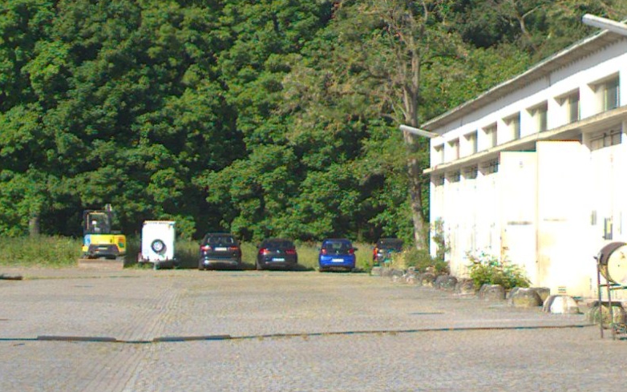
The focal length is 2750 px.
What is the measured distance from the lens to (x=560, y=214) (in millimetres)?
70421

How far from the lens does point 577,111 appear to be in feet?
222

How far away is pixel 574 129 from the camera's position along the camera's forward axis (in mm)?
66056

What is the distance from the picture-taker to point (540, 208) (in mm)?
70321

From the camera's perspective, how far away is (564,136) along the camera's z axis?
70.2 m
